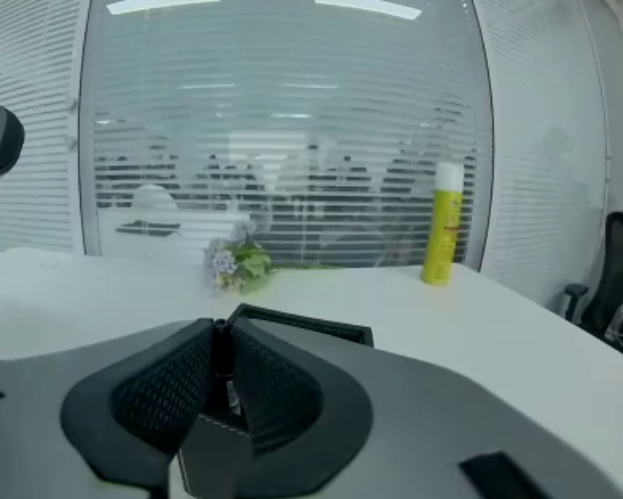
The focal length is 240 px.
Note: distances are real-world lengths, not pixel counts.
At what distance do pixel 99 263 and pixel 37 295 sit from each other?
16.4 centimetres

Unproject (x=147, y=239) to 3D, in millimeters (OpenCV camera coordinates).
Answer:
(-356, -8, 450)

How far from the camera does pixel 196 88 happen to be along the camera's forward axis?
0.376 metres

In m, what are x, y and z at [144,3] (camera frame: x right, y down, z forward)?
(-0.333, -0.545, 0.268)

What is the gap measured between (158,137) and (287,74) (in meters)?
0.308

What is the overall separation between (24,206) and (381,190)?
0.911 meters

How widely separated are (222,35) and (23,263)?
688 mm

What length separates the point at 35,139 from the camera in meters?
0.290

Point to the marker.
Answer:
(222, 375)

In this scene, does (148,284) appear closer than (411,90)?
Yes

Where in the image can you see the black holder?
(316,327)

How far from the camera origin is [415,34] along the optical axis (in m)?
0.450

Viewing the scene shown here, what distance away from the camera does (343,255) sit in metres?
0.570

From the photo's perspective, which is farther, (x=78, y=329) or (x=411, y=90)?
(x=411, y=90)

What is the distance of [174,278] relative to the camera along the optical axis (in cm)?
41.0

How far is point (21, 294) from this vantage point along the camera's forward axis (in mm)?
220

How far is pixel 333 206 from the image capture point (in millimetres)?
528

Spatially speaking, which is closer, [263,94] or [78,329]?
[78,329]

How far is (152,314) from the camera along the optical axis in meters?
0.298
